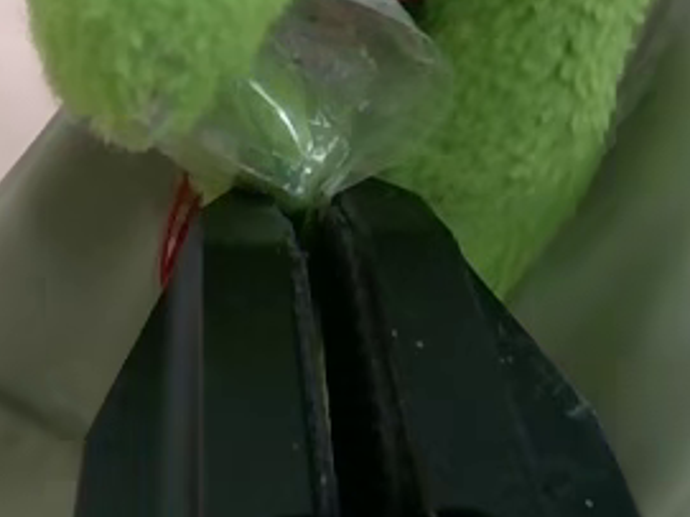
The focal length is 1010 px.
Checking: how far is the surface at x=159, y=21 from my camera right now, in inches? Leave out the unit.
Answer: 3.0
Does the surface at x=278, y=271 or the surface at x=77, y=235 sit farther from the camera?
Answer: surface at x=77, y=235
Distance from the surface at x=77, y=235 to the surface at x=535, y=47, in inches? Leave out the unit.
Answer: 2.1
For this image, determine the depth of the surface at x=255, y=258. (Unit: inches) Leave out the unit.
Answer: 3.0
